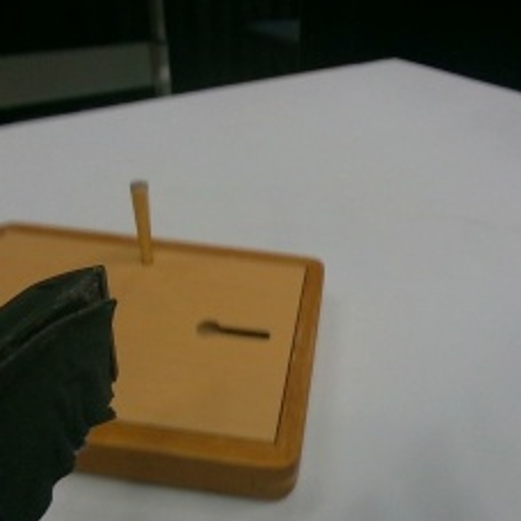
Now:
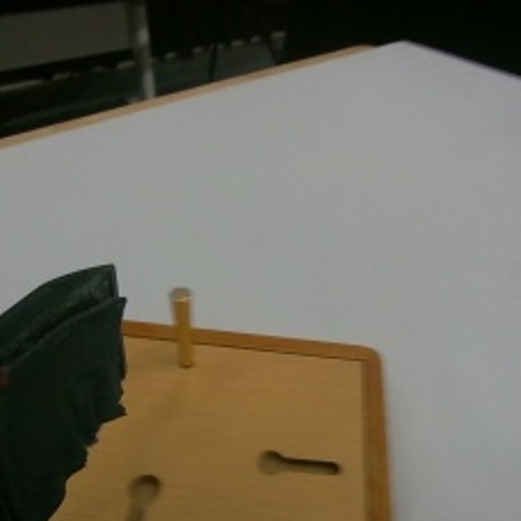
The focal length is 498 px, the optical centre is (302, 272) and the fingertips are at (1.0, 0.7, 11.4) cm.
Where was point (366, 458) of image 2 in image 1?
[296, 330]
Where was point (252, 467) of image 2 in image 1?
[192, 331]
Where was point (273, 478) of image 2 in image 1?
[209, 340]
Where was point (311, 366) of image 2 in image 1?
[259, 268]
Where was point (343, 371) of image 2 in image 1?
[287, 272]
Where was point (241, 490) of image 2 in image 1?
[179, 348]
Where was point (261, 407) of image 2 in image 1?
[208, 293]
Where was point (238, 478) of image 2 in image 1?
[178, 339]
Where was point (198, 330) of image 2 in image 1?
[161, 242]
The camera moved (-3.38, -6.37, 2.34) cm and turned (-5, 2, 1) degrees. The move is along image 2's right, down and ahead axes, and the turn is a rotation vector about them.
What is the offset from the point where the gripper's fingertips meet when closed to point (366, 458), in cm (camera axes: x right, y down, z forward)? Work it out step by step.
Match in image 1: (296, 330)
Lens distortion: small
Without the rotation = (296, 330) rotated by (5, -2, -1) degrees = (279, 287)
Parallax in y = 287 - 458 = -171 px
Pixels from centre = 287 - 272 = 15 px
Depth = (focal length * move down - pixels from centre * move ahead) / parallax = (498 * (-6.37) - 15 * 2.34) / (-171) = (-3172.26 - 35.1) / (-171) = -3207.36 / (-171) = 18.8 cm
Right of the camera = (x - centre x) * depth / focal length = (366 - 302) * 18.8 / 498 = 2.4 cm
Down from the camera = (y - centre y) * depth / focal length = (458 - 272) * 18.8 / 498 = 7.0 cm
Offset = (right, down, depth) - fingertips = (2.4, 7.0, 18.8) - (1.0, 0.7, 11.4) = (1.4, 6.3, 7.4) cm
Would closing now pinch that exact spot? no
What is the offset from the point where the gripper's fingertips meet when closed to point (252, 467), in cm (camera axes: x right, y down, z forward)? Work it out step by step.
Match in image 1: (192, 331)
Lens distortion: small
Without the rotation = (192, 331) rotated by (5, -2, -1) degrees = (175, 290)
Parallax in y = 290 - 467 = -177 px
Pixels from centre = 290 - 272 = 18 px
Depth = (focal length * move down - pixels from centre * move ahead) / parallax = (498 * (-6.37) - 18 * 2.34) / (-177) = (-3172.26 - 42.12) / (-177) = -3214.38 / (-177) = 18.2 cm
Right of the camera = (x - centre x) * depth / focal length = (252 - 302) * 18.2 / 498 = -1.8 cm
Down from the camera = (y - centre y) * depth / focal length = (467 - 272) * 18.2 / 498 = 7.1 cm
Offset = (right, down, depth) - fingertips = (-1.8, 7.1, 18.2) - (1.0, 0.7, 11.4) = (-2.8, 6.4, 6.8) cm
Would closing now pinch that exact spot? no
